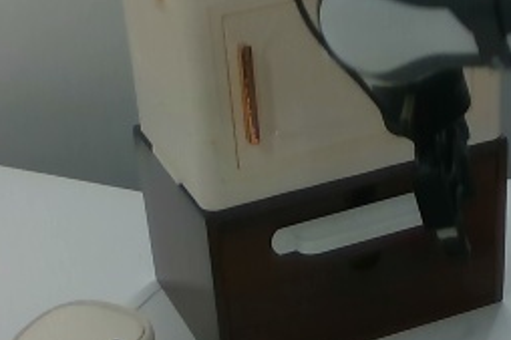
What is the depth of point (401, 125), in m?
1.00
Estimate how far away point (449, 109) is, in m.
0.99
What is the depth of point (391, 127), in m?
1.02
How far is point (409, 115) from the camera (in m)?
0.99
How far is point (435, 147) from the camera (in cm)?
100.7
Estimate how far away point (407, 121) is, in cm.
99.9
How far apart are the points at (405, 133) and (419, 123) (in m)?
0.02
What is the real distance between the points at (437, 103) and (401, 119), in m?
0.03
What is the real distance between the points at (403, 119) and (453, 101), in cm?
4.3
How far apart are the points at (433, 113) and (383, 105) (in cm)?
4.3
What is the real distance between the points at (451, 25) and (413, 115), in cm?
21.5
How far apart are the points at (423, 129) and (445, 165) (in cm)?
4.0
